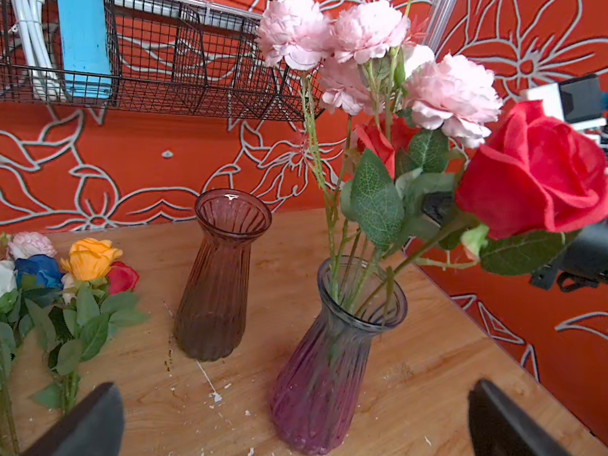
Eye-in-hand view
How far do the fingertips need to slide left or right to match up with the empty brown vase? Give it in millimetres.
Left by 86 millimetres.
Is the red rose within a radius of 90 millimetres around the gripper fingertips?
No.
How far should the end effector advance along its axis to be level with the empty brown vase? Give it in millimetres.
314 millimetres.
